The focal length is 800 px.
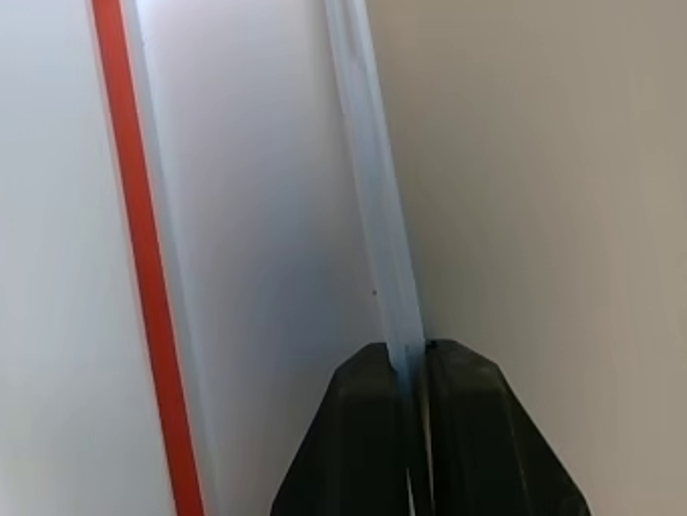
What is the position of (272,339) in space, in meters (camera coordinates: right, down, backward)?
(-0.011, 0.013, -0.123)

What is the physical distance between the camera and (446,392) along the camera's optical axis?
0.321 ft

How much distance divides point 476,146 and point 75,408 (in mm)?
77

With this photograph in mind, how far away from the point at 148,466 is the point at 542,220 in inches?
2.88

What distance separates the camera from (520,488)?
82mm

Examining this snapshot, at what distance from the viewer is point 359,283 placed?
0.402 ft

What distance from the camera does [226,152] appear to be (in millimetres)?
129

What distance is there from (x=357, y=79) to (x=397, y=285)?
0.03 meters

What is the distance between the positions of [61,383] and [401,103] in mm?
71

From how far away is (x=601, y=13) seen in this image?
4.98 inches

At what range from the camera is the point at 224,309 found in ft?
0.41

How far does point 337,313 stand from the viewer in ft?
0.40

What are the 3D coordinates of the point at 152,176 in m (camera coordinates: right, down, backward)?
(-0.030, -0.013, -0.128)

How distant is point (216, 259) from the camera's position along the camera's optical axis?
126 millimetres

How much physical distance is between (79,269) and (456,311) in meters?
0.06

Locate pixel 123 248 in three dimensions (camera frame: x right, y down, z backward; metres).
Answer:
(-0.034, -0.001, -0.126)

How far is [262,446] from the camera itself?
121mm

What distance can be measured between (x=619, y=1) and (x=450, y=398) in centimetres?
7.0
